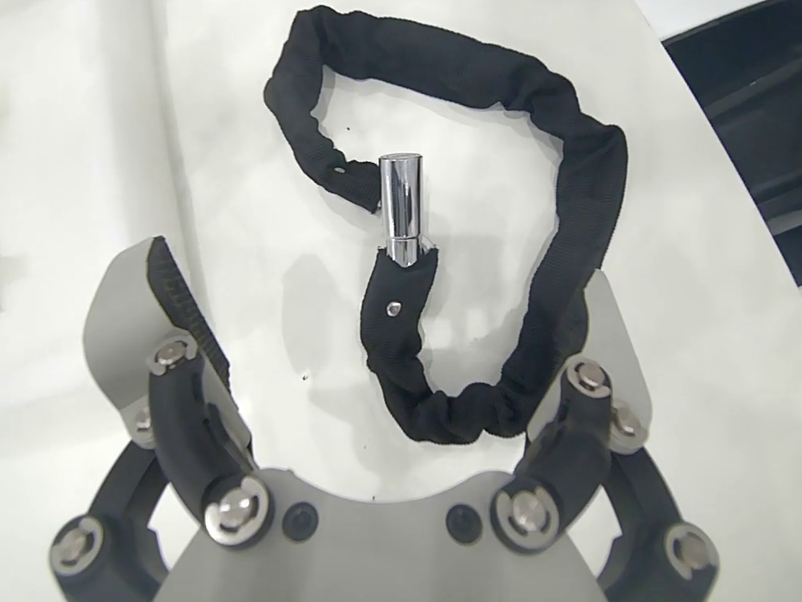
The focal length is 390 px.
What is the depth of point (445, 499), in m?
0.060
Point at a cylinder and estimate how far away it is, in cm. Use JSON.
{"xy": [398, 170], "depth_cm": 15.7}
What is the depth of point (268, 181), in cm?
21.0
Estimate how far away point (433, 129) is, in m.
0.203
